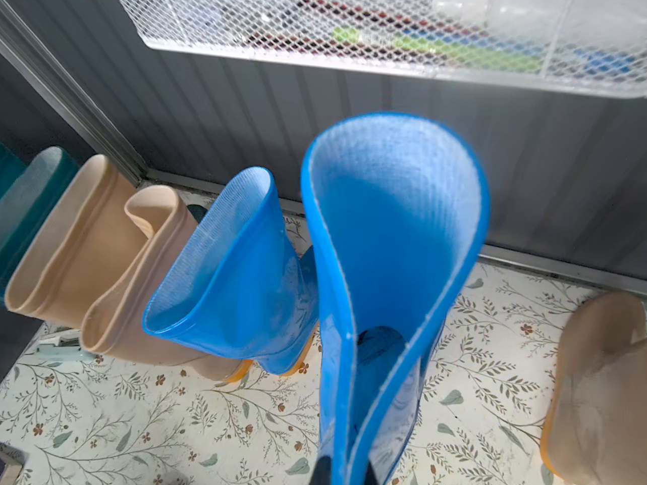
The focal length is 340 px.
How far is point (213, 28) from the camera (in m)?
0.269
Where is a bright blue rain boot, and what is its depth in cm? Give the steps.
Position in the image: (233, 305)
Edges: (216, 354), (276, 191)
Size in pixels = sqrt((276 - 216)^2 + (354 - 191)^2) = 174 px
True size: about 15.8 cm
Distance = focal length * true size / size in pixels = 340 * 15.8 / 174 = 30.9 cm
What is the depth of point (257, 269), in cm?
31.8
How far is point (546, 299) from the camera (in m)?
0.502
